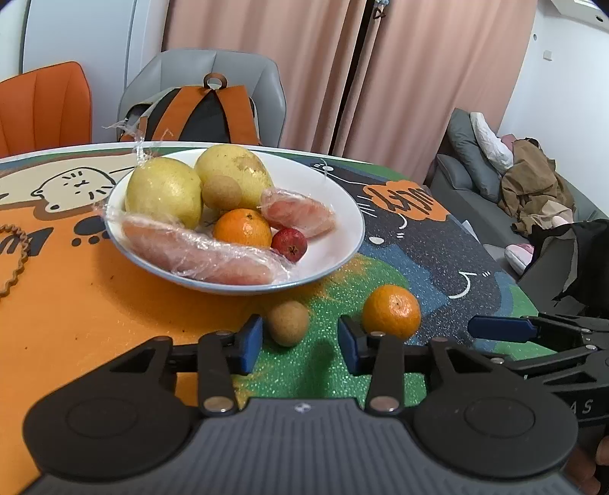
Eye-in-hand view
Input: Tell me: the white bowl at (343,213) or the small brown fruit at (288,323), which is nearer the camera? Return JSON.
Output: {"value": "small brown fruit"}
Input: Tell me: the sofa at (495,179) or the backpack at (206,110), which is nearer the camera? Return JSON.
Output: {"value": "backpack"}
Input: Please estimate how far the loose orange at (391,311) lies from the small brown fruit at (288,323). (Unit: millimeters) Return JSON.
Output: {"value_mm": 62}
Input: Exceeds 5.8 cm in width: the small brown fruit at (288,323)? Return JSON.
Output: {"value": false}
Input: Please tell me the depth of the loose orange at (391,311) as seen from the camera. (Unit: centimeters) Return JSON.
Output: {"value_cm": 16.2}
